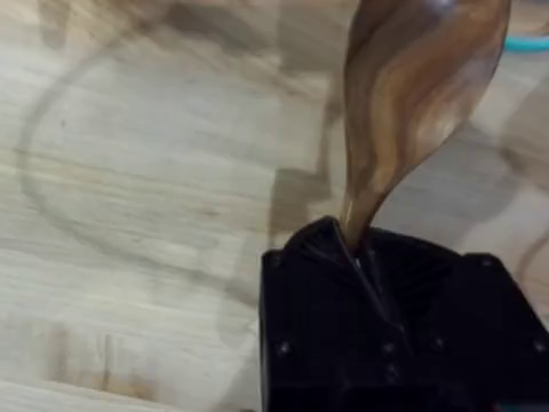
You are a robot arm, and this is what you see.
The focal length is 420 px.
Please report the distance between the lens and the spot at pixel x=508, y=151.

26.7 cm.

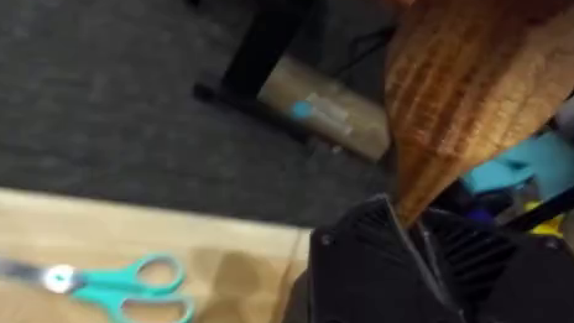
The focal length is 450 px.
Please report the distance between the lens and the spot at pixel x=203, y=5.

214.5 cm.

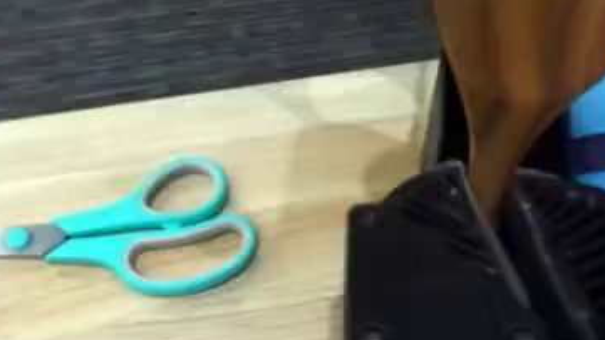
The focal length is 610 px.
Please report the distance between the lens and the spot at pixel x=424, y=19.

164.3 cm.

